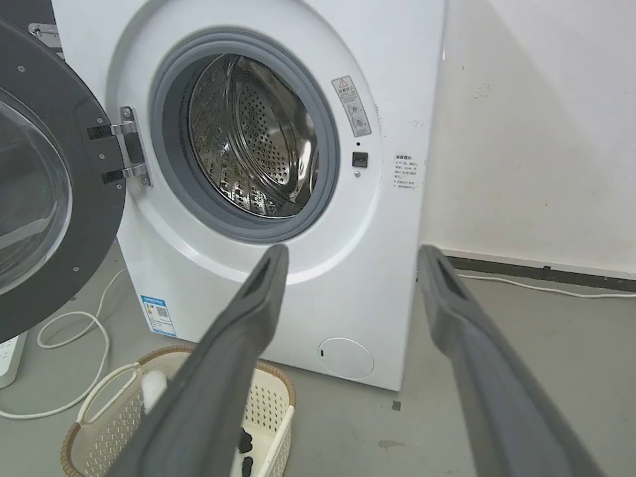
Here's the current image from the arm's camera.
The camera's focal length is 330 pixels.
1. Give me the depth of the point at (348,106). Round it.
Around 44 cm.
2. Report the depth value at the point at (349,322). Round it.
Around 59 cm.
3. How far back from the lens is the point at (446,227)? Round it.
Around 98 cm.
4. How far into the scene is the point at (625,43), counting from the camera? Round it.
Around 65 cm.
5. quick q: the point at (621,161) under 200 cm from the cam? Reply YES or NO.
YES.
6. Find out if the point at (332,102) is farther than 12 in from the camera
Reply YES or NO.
YES.
